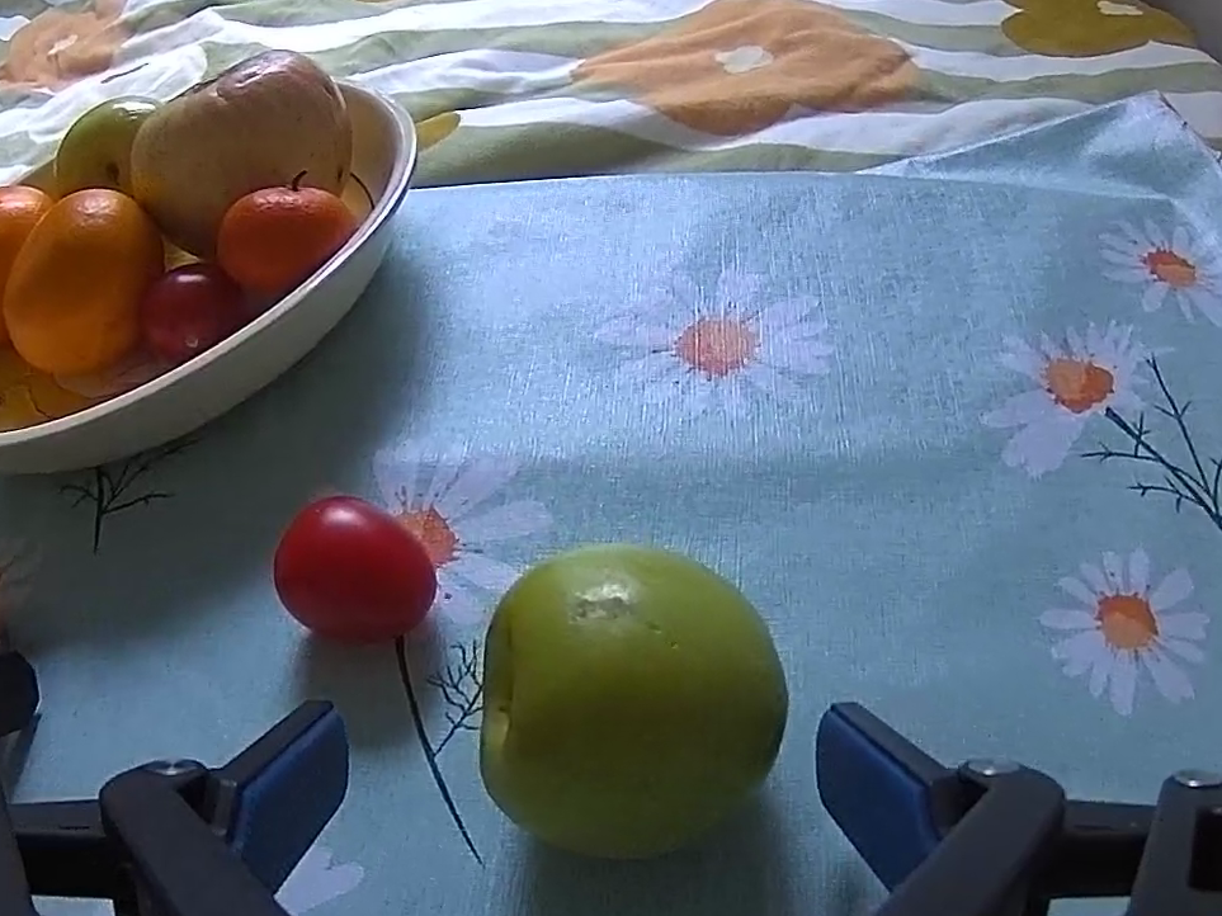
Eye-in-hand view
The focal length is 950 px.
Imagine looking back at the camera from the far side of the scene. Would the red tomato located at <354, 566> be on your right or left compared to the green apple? right
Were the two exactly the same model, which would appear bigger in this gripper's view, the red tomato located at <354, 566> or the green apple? the green apple
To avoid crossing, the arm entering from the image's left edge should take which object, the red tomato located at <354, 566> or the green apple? the red tomato
